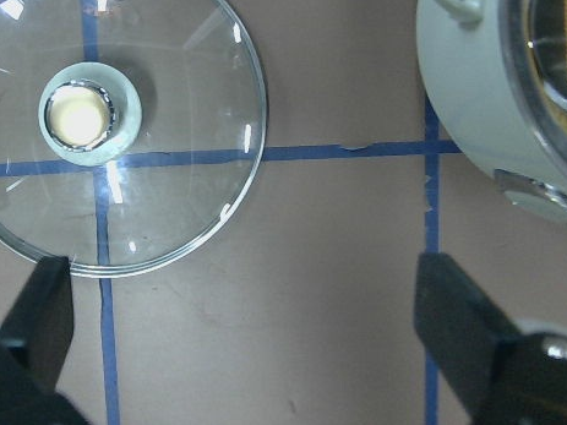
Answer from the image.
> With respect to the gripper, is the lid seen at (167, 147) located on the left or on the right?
left
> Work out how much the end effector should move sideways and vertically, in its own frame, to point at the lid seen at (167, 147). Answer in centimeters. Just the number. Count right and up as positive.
(-4.2, -2.4)
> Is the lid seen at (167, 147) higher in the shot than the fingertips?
yes
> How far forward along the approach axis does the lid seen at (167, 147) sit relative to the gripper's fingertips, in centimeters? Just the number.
25.4
